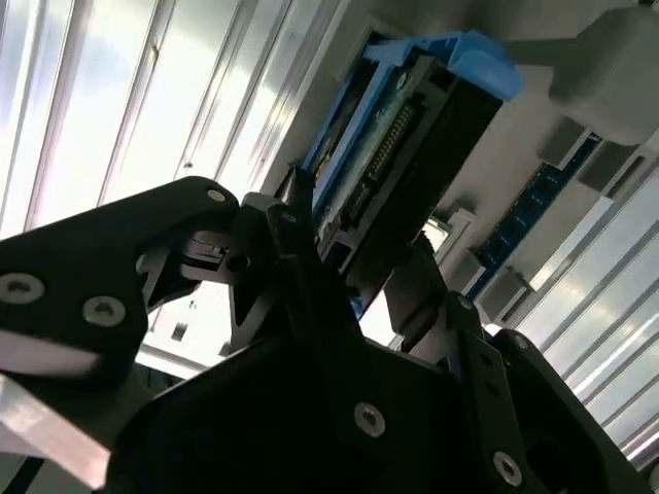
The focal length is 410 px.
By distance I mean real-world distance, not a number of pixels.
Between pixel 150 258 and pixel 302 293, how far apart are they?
0.03m

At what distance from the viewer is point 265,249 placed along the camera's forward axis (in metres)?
0.11

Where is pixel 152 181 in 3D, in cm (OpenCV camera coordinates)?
(-11.6, -4.1, 27.0)

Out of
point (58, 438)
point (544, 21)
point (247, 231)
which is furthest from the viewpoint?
point (544, 21)

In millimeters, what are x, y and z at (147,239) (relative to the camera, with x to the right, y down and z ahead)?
(-38, -1, 85)

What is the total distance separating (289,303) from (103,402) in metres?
0.04

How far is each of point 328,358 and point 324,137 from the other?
6.78 inches

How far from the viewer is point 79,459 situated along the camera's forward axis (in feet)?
0.20

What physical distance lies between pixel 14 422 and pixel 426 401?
0.07 m

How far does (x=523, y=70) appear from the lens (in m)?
0.23

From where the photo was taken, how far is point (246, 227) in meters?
0.11

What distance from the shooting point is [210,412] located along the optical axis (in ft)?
0.21

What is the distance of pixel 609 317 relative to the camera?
0.33 m

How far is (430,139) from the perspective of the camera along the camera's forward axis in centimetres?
10.4

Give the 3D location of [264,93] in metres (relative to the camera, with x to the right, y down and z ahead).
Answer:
(-0.038, -0.090, 0.243)

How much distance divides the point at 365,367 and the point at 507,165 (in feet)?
0.73

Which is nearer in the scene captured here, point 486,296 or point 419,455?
point 419,455

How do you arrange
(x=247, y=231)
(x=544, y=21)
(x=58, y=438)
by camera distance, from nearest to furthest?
1. (x=58, y=438)
2. (x=247, y=231)
3. (x=544, y=21)

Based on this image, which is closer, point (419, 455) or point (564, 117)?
point (419, 455)

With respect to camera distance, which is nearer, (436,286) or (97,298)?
(97,298)

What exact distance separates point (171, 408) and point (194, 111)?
221 millimetres

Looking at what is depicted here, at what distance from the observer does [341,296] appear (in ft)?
0.30

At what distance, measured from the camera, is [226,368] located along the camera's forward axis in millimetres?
73
